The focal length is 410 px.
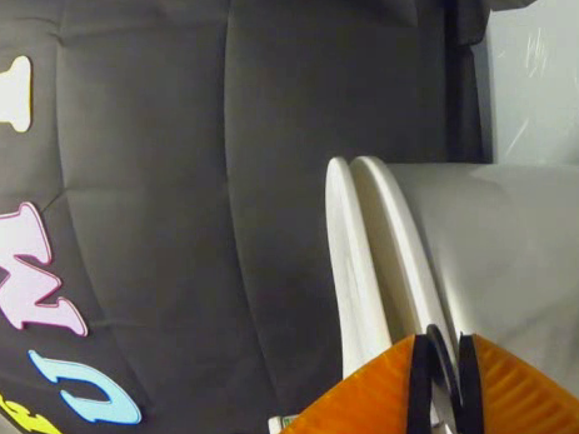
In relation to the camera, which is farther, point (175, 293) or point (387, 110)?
point (175, 293)

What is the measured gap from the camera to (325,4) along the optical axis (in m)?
0.631

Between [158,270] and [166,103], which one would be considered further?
[158,270]

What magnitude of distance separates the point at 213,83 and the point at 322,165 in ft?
0.837

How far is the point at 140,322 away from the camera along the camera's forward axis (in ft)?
2.751

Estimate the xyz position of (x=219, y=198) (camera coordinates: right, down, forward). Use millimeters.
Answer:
(-129, -35, 738)

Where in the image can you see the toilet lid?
(352, 258)

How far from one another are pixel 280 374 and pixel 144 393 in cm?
38.9

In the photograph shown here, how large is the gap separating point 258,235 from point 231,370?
0.404 meters

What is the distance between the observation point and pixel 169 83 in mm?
660

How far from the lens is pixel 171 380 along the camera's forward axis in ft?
3.000

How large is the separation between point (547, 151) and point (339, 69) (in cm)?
38.6

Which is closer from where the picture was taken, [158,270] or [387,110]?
[387,110]

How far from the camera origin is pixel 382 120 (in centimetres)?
70.0

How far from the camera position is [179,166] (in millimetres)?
713

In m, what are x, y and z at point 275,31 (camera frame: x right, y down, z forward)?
(-0.046, -0.353, 0.641)

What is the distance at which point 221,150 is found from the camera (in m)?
0.705

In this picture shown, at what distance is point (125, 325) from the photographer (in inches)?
33.14
